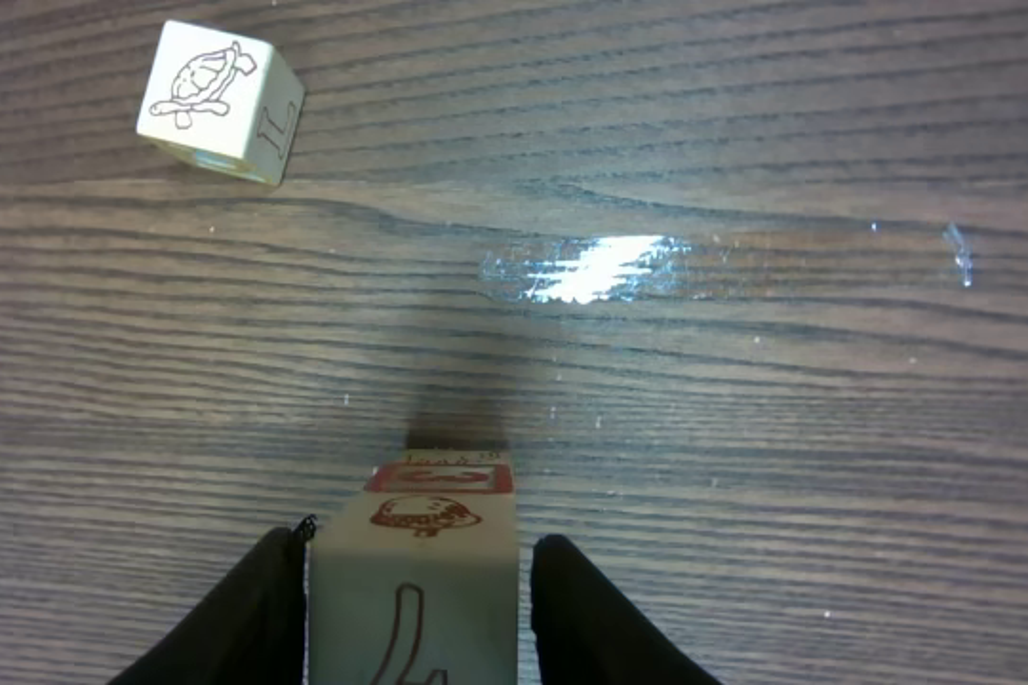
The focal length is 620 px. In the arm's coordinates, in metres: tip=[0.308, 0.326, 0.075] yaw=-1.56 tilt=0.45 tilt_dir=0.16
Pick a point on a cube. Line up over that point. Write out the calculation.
Cube: pixel (225, 92)
Going straight down, the gripper lands at: (433, 567)
Error right in the picture ≈ -0.058 m
Error up in the picture ≈ 0.099 m
Picture right, in the arm's axes = (cos(yaw), sin(yaw)) = (cos(-1.56), sin(-1.56)) = (0.011, -1.000)
Picture up, in the arm's axes = (-sin(yaw), cos(yaw)) = (1.000, 0.011)
Move = error right * picture right + error up * picture up = -0.058 * (0.011, -1.000) + 0.099 * (1.000, 0.011) = (0.098, 0.059) m
Target = tip + move = (0.308, 0.326) + (0.098, 0.059) = (0.406, 0.385) m
Length of the move = sqrt(0.098^2 + 0.059^2) = 0.114 m
Lined up already (within 0.02 m)? 0.114 >= 0.02, so no
